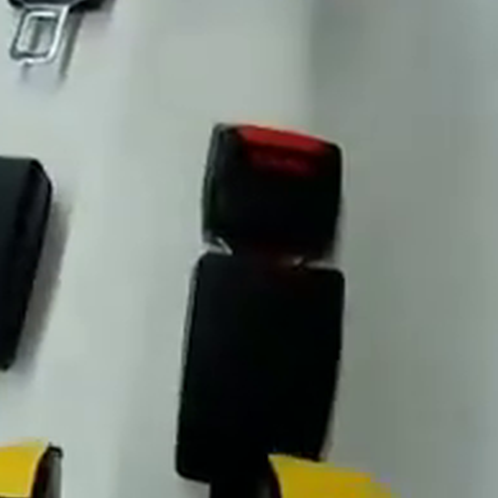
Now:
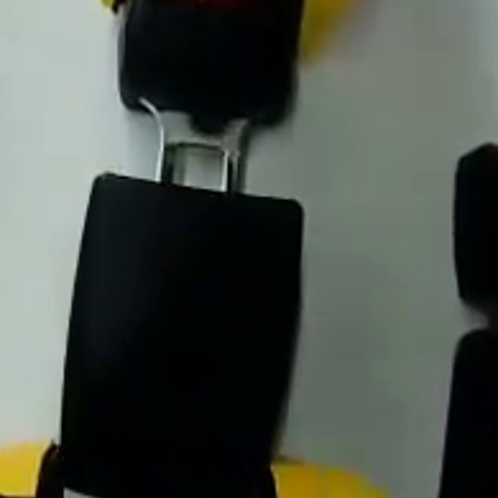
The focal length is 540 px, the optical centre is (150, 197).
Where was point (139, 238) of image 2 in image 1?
out of view
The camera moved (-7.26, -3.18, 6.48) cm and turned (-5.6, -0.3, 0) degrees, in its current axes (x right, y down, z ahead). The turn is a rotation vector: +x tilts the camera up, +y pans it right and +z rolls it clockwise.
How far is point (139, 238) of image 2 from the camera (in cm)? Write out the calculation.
Same point in image 1: out of view, so can't triangulate
Depth ≈ 11.4 cm
